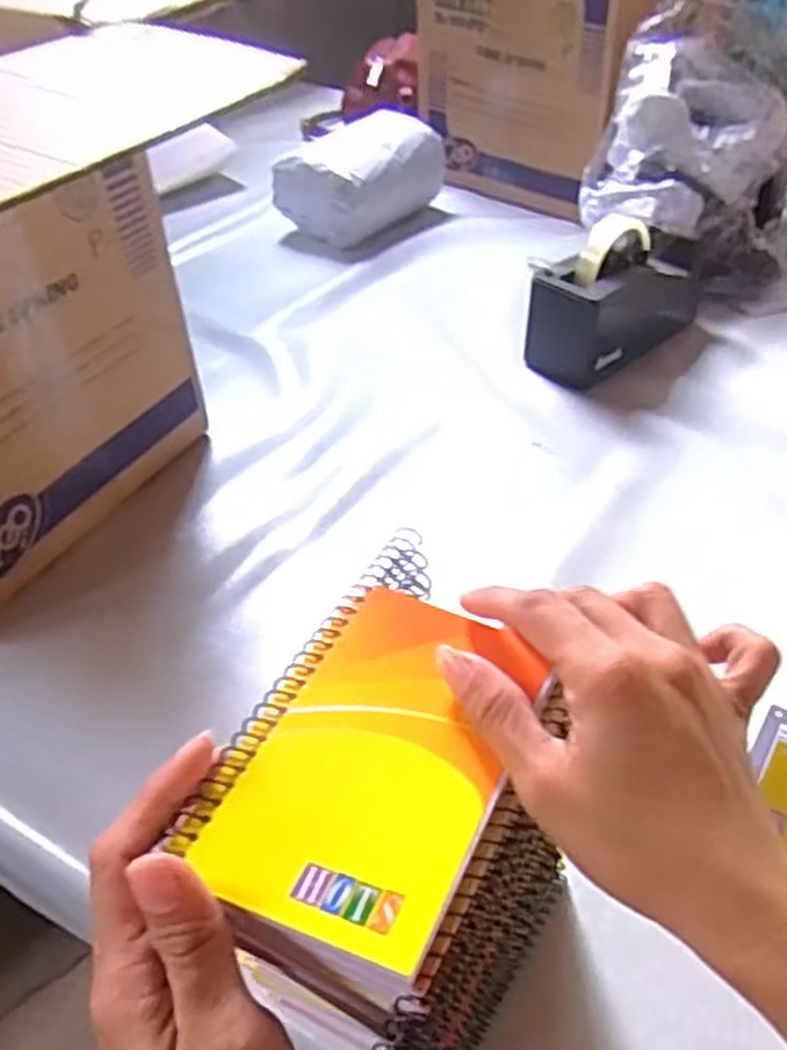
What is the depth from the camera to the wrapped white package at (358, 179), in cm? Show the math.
Opposite edges: (286, 218), (439, 134)
Real span parallel to the image plane ≈ 21.1 cm
Apparent span = √((439 - 286)² + (218 - 134)²) = 175 px
Focal length ≈ 860 px
Depth = focal length · real span / apparent span = 860 · 21.1 / 175 = 103.7 cm
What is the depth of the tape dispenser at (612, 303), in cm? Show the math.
Opposite edges: (525, 364), (693, 245)
Real span parallel to the image plane ≈ 20.0 cm
Apparent span = √((693 - 525)² + (364 - 245)²) = 206 px
Depth = focal length · real span / apparent span = 860 · 20.0 / 206 = 83.5 cm
